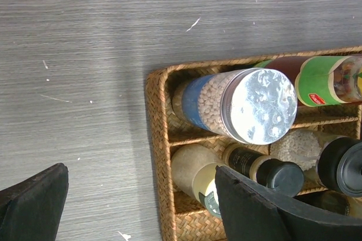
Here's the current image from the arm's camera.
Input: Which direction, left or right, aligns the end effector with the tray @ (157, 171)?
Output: Right.
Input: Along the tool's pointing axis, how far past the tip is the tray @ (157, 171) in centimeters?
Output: 8.9 centimeters.
